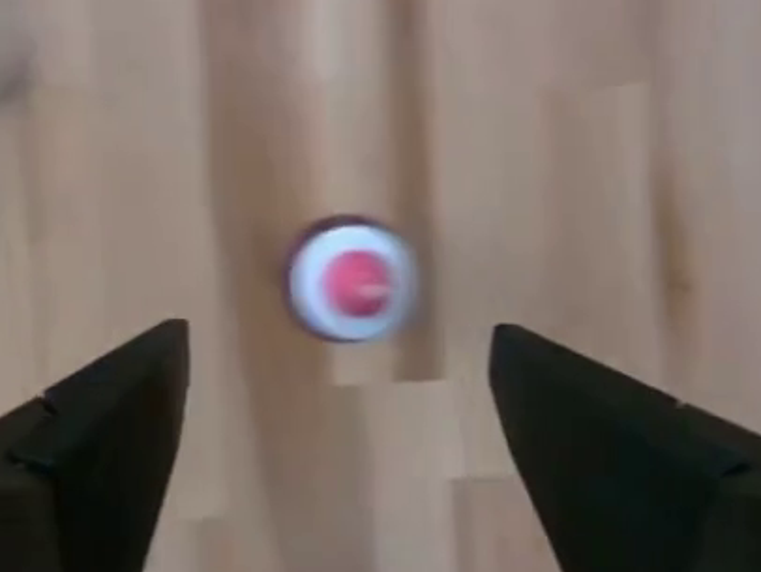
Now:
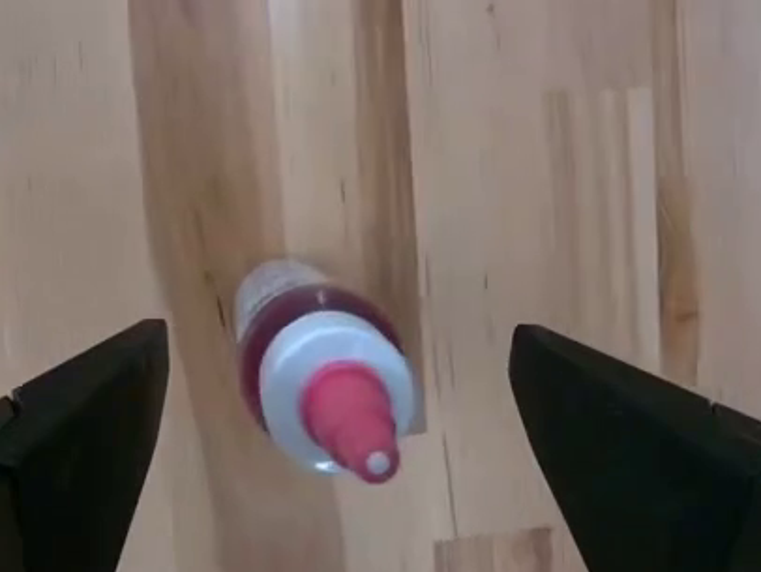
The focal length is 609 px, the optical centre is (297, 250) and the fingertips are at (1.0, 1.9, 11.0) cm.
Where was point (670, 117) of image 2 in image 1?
[661, 113]
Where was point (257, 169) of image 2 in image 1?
[302, 159]
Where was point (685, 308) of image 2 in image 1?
[681, 279]
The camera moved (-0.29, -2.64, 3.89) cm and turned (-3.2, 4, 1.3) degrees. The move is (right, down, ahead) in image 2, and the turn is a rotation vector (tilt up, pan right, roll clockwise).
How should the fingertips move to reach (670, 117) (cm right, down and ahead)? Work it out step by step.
Match in image 1: (661, 113)
Lens distortion: small
Corrected for the turn = (661, 113) rotated by (3.2, -4, -1.3) degrees = (607, 75)
Parallax in x = 607 - 670 = -63 px
Pixels from centre = 607 - 297 = 310 px
Depth = (focal length * move right - pixels from centre * move ahead) / parallax = (609 * (-0.29) - 310 * 3.89) / (-63) = (-176.61 - 1205.9) / (-63) = -1382.51 / (-63) = 21.9 cm
Right of the camera: about 13.6 cm
Down from the camera: about -4.9 cm
From the fingertips = (right, down, depth) - fingertips = (13.6, -4.9, 21.9) - (1.0, 1.9, 11.0) = (12.6, -6.8, 10.9) cm
Is that point where the fingertips would close? no
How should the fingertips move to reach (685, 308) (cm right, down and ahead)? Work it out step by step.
Match in image 1: (681, 279)
Lens distortion: small
Corrected for the turn = (681, 279) rotated by (3.2, -4, -1.3) degrees = (624, 237)
Parallax in y = 237 - 308 = -71 px
Pixels from centre = 237 - 250 = -13 px
Depth = (focal length * move down - pixels from centre * move ahead) / parallax = (609 * (-2.64) - (-13) * 3.89) / (-71) = (-1607.76 - (-50.57)) / (-71) = -1557.19 / (-71) = 21.9 cm
Right of the camera: about 14.1 cm
Down from the camera: about 2.1 cm
From the fingertips = (right, down, depth) - fingertips = (14.1, 2.1, 21.9) - (1.0, 1.9, 11.0) = (13.1, 0.2, 10.9) cm
Is that point where the fingertips would close? no
